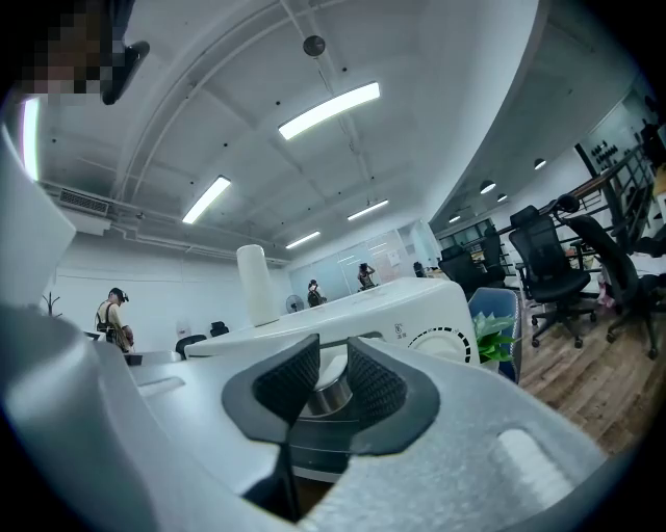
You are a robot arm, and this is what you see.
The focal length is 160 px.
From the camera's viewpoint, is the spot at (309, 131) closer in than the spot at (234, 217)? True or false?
true
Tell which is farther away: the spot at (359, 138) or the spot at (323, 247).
the spot at (323, 247)
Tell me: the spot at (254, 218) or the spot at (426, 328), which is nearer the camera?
the spot at (426, 328)
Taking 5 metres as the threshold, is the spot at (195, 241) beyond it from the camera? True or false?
false
